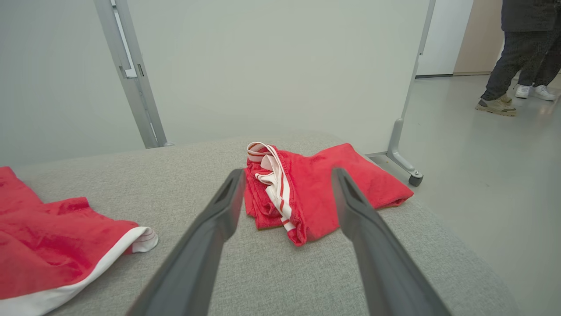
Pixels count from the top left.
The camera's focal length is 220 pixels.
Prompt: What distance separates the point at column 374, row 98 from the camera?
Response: approximately 890 mm

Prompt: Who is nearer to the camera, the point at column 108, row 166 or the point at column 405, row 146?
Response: the point at column 108, row 166

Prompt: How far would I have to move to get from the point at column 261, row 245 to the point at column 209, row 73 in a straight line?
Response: approximately 623 mm

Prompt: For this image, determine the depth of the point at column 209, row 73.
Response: approximately 693 mm

